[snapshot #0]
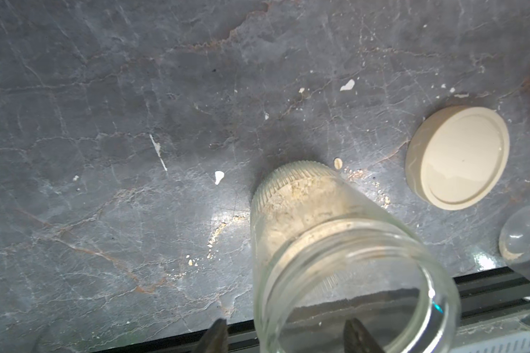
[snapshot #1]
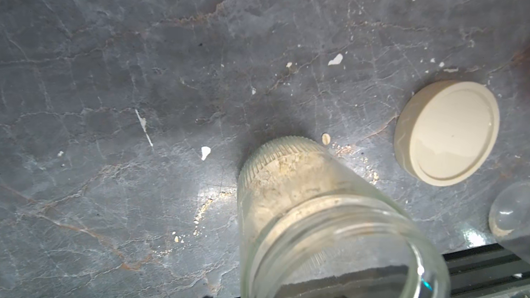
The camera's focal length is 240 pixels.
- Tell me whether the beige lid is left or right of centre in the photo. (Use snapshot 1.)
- right
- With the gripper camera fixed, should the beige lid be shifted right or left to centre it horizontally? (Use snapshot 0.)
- left
